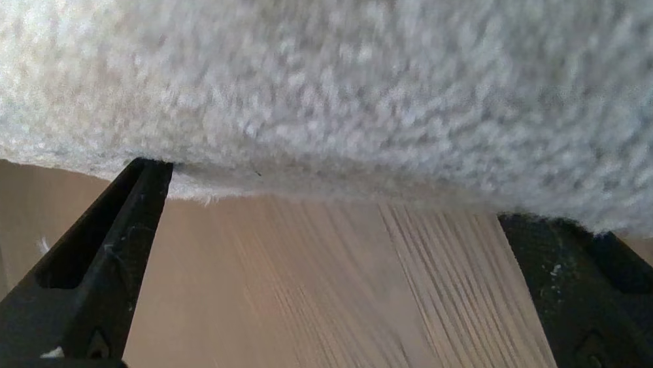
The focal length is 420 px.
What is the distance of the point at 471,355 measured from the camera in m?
0.20

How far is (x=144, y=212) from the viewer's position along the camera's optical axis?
9.2cm

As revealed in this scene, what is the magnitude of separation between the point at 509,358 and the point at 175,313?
22.8 centimetres

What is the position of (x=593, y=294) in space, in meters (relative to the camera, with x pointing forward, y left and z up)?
(0.074, -0.045, -0.019)

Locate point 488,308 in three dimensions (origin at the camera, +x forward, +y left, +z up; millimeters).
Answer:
(191, -71, -55)

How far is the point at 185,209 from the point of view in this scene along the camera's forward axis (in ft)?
0.96

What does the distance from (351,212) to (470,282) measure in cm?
6.5

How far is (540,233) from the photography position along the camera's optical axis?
90 mm

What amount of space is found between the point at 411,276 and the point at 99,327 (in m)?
0.16

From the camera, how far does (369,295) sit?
0.22 metres

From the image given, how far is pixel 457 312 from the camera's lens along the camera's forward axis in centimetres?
19.9

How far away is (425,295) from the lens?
0.21 metres

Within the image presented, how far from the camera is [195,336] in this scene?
30.1 centimetres

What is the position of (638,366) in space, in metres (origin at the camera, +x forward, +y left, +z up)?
(0.065, -0.046, -0.027)

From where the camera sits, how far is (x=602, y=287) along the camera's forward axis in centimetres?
7.3
